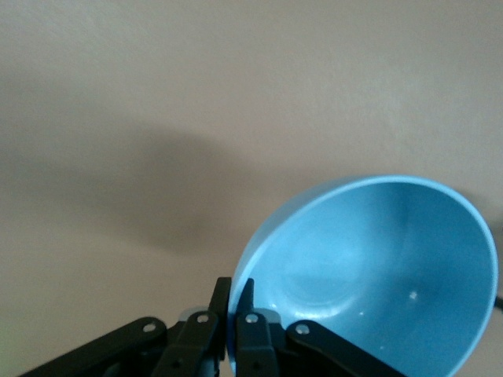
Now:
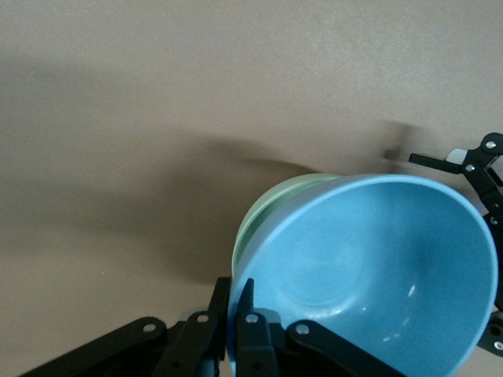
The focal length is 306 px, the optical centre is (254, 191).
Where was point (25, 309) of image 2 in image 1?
[169, 302]
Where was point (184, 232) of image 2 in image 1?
hidden
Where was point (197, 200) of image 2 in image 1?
hidden
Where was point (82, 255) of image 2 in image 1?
[217, 267]
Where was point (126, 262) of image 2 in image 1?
hidden
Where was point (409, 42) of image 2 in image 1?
[445, 148]
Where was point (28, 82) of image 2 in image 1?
[217, 157]
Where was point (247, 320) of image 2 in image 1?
on the gripper
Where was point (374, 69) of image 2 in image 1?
[422, 163]
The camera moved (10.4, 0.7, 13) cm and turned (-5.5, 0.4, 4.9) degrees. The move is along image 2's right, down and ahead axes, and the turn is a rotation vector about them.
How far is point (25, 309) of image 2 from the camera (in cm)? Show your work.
In image 1: (169, 302)
Lens distortion: small
With the camera's turn undone = (169, 302) rotated by (5.5, -0.4, -4.9) degrees = (178, 277)
Shift in x = 178 − 25 = 153 px
Pixels from centre = 178 − 254 = -76 px
Depth = (focal length × move right − pixels from centre × move ahead) / shift = (306 × 10.4 − (-76) × 13) / 153 = (3182.4 − (-988)) / 153 = 4170.4 / 153 = 27.3 cm
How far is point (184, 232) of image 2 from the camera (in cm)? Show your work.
In image 1: hidden, so can't triangulate
Depth ≈ 26.2 cm
